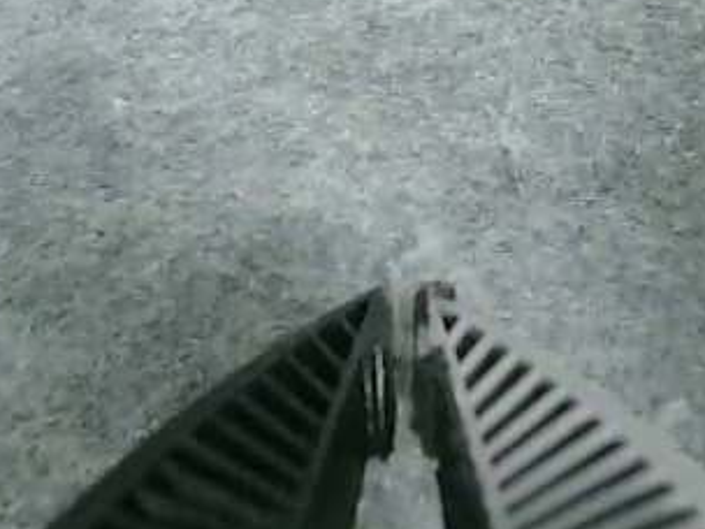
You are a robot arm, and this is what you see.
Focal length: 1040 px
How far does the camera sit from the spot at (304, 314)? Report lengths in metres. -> 0.217
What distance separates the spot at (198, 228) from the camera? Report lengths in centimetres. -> 23.2
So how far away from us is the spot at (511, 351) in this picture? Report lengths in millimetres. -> 115
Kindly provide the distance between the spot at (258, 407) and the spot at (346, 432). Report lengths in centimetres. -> 1.0
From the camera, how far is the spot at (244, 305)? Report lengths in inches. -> 8.7
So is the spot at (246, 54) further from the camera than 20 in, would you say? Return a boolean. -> false
